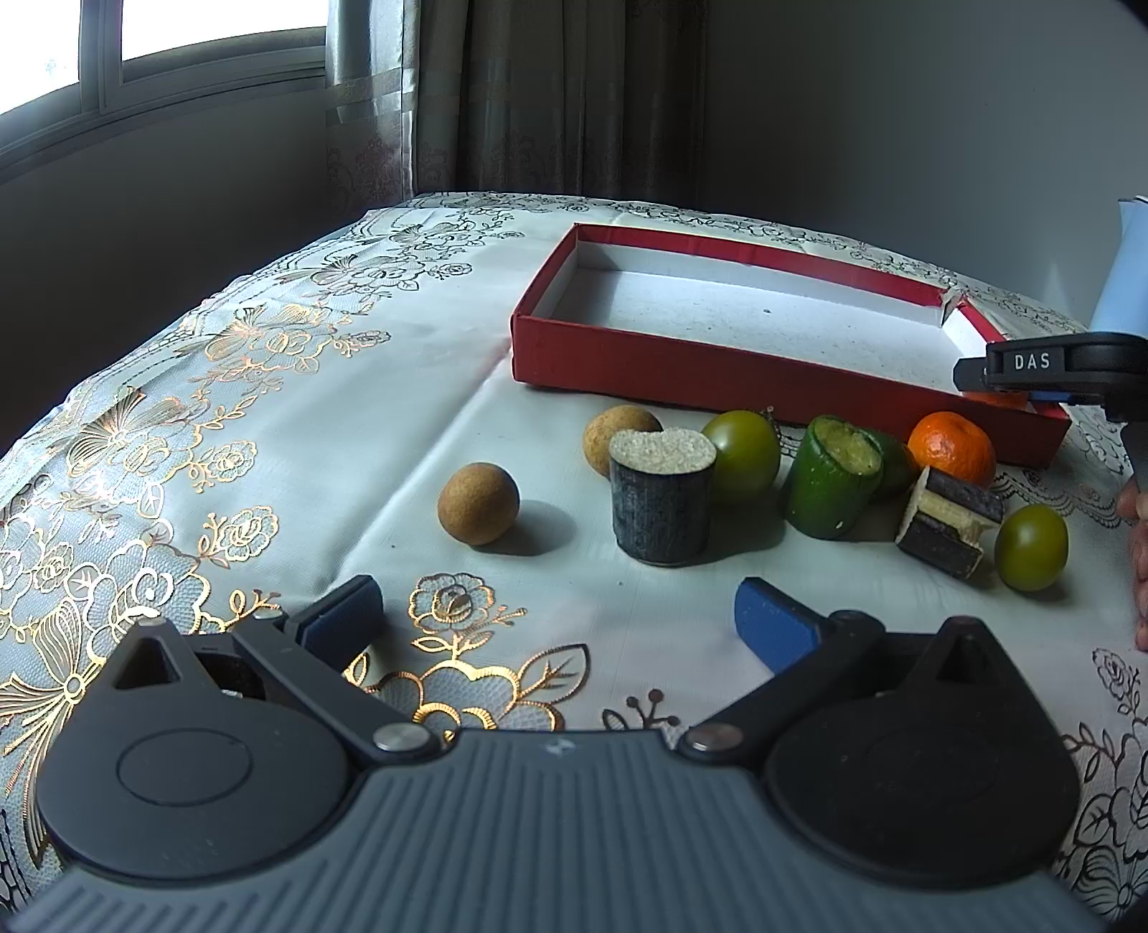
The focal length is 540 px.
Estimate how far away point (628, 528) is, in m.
0.17
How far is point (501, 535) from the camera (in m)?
0.17
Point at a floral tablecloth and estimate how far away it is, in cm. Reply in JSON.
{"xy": [214, 446], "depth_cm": 20.8}
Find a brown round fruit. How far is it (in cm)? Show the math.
Position in the image: (478, 504)
Opposite edges: (449, 535), (508, 474)
Apparent span = sqrt((508 - 449)^2 + (535 - 474)^2) = 85 px
Actual span: about 2.7 cm
Distance from the camera = focal length * actual span / apparent span = 540 * 2.7 / 85 = 17.2 cm
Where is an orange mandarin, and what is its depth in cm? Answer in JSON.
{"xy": [951, 446], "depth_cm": 18.0}
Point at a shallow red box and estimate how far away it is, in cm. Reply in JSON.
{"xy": [646, 358], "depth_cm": 22.6}
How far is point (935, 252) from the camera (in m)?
0.94
